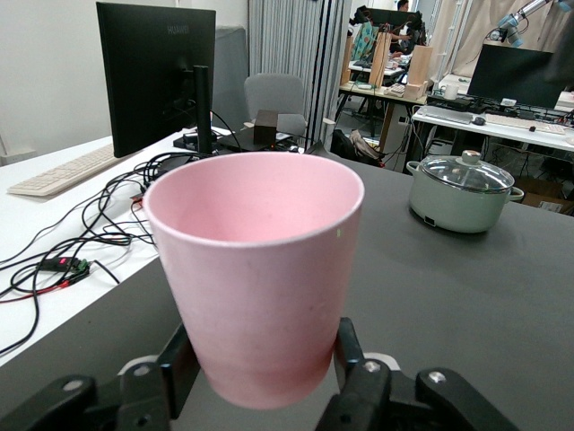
Query: Right or left: which direction should I push the pot at <461, 193> to close its gap with the photo's centre line?
Result: left
Query: Which way should the camera pan to bring the pot at <461, 193> to the centre of the view, right or left?
Result: right
Query: Which word should not go in the gap of 'in real life, the pink cup at <254, 229> is ___ than the pot at <461, 193>', smaller or bigger?
Result: bigger
Query: Suppose a gap were cut just big enough for the pink cup at <254, 229> to drop through. Could the pot at <461, 193> be dropped through it?
Result: no
